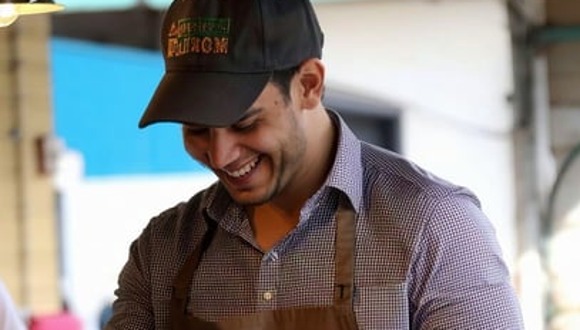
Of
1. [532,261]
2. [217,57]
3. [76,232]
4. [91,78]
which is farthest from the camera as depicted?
[76,232]

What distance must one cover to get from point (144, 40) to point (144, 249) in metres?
13.8

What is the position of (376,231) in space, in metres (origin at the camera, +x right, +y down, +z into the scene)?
(0.20, 0.15, 3.86)

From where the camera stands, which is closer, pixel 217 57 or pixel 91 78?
pixel 217 57

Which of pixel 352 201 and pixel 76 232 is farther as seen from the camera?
pixel 76 232

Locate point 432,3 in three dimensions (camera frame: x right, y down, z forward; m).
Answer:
(0.89, -1.01, 10.70)

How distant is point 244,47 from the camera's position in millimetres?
3689

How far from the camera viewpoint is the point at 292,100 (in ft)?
12.3

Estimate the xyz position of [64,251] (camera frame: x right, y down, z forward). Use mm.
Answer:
(-2295, 878, 17376)

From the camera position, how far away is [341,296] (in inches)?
151

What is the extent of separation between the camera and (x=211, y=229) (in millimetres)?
4100

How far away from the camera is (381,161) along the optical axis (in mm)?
4003

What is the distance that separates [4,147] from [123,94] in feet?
31.1

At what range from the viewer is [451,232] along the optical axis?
3.79m

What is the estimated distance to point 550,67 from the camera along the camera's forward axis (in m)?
9.86

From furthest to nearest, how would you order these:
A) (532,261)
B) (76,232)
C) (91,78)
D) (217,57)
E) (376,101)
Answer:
(76,232)
(91,78)
(376,101)
(532,261)
(217,57)

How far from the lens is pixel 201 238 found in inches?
160

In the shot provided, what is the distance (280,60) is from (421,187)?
1.49 feet

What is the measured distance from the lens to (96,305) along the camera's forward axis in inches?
769

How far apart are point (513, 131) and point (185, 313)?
6.24 metres

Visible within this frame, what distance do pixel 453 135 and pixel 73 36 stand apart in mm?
8059

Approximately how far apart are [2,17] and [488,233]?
142 cm

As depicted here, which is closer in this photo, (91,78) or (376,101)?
(376,101)
